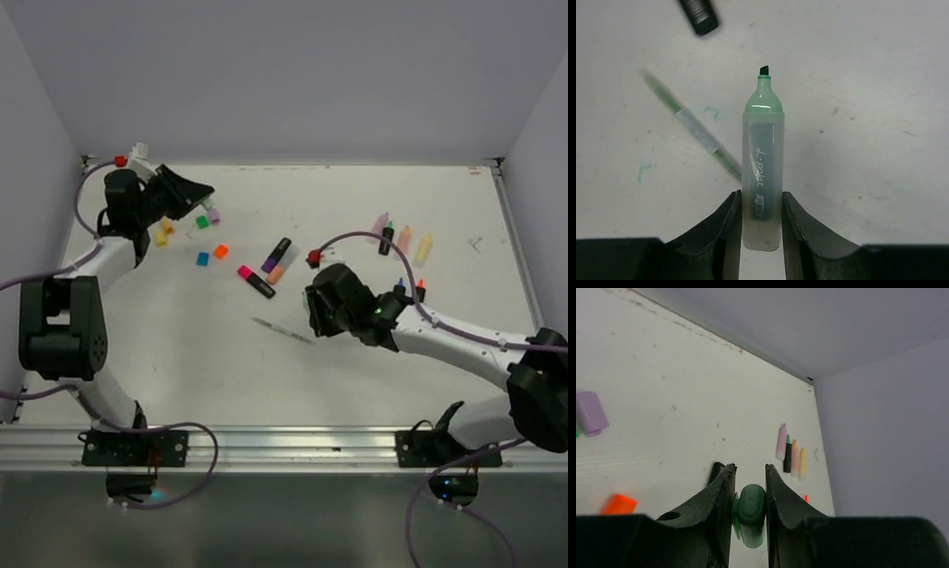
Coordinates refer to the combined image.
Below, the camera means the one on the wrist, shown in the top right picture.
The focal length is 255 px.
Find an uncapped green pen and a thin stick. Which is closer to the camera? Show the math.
Uncapped green pen: pixel (762, 146), depth ~ 12.2 cm
Thin stick: pixel (698, 129), depth ~ 22.9 cm
Depths: 12.2 < 22.9
Closer: uncapped green pen
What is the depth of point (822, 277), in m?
0.050
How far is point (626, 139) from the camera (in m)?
0.241
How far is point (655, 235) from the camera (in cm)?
25.0
